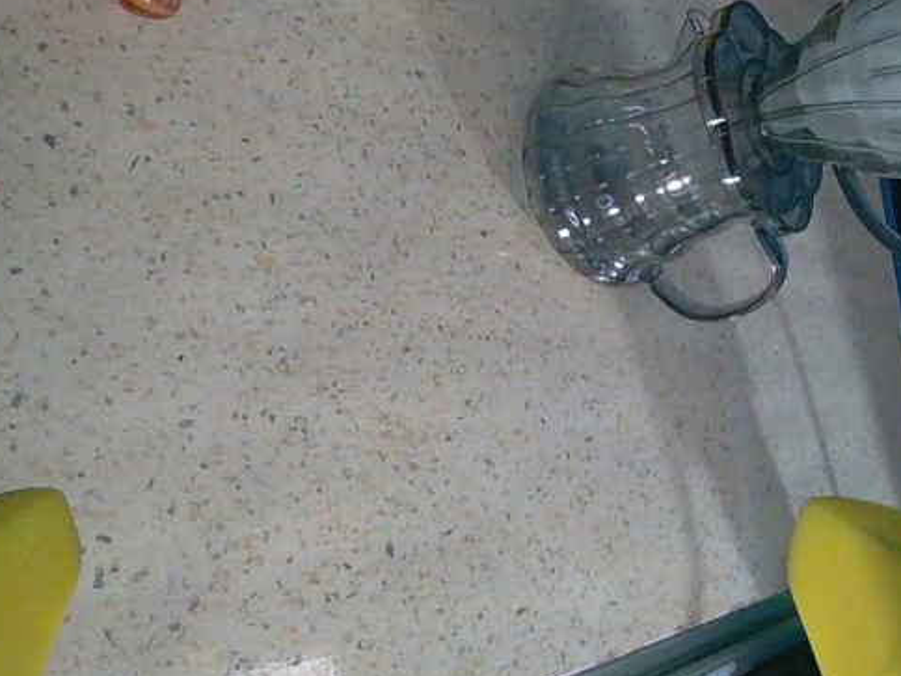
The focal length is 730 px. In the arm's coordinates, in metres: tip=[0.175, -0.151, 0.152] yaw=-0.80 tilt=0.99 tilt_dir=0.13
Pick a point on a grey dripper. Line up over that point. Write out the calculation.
Grey dripper: at (868, 64)
Going straight down, the gripper lands at: (84, 492)
Gap right in the picture ≈ 0.180 m
Gap up in the picture ≈ 0.133 m
Picture right, in the arm's axes = (cos(yaw), sin(yaw)) = (cos(-0.80), sin(-0.80)) = (0.697, -0.717)
Picture up, in the arm's axes = (-sin(yaw), cos(yaw)) = (0.717, 0.697)
Move = gap right × picture right + gap up × picture up = 0.180 × (0.697, -0.717) + 0.133 × (0.717, 0.697) = (0.221, -0.036) m
Target = tip + move = (0.175, -0.151) + (0.221, -0.036) = (0.396, -0.187) m
Length of the move = √(0.221² + (-0.036)²) = 0.224 m
Lined up to begin with (within 0.02 m)? 0.224 ≥ 0.02, so no
